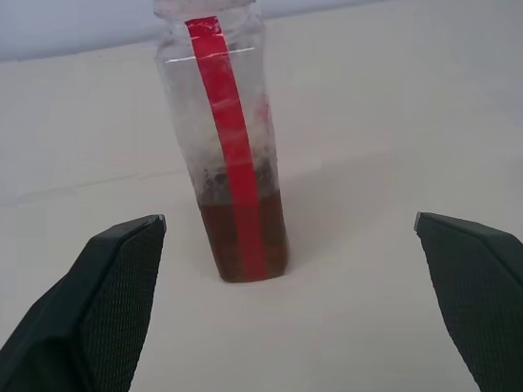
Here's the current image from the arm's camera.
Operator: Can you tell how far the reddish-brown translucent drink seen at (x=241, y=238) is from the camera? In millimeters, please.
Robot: 199 millimeters
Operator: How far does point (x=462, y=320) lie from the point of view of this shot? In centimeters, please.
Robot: 8.1 centimeters
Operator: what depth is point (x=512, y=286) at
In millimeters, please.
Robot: 65 millimeters
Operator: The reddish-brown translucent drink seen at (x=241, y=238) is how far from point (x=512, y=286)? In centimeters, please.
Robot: 14.5 centimeters
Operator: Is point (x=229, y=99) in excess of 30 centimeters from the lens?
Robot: No
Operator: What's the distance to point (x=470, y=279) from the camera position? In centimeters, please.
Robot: 7.8 centimeters
